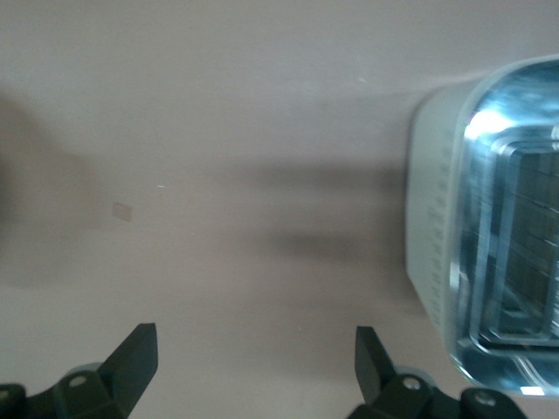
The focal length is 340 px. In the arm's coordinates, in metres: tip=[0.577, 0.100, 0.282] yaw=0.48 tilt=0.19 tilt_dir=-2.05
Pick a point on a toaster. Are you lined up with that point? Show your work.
Toaster: pixel (489, 236)
Going straight down, the gripper lands at: (306, 207)
Error right in the image ≈ 0.145 m
Error up in the image ≈ 0.021 m (measured parallel to the ground, though from here the point appears below the landing spot)
Image right, in the arm's axes = (cos(yaw), sin(yaw)) = (cos(0.48), sin(0.48)) = (0.887, 0.462)
Image up, in the arm's axes = (-sin(yaw), cos(yaw)) = (-0.462, 0.887)
Move = error right × image right + error up × image up = 0.145 × (0.887, 0.462) + 0.021 × (-0.462, 0.887) = (0.119, 0.086) m
New position = tip + move = (0.577, 0.100) + (0.119, 0.086) = (0.696, 0.186) m
Length of the move = √(0.119² + 0.086²) = 0.147 m
Lined up (within 0.02 m)? 0.147 ≥ 0.02, so no
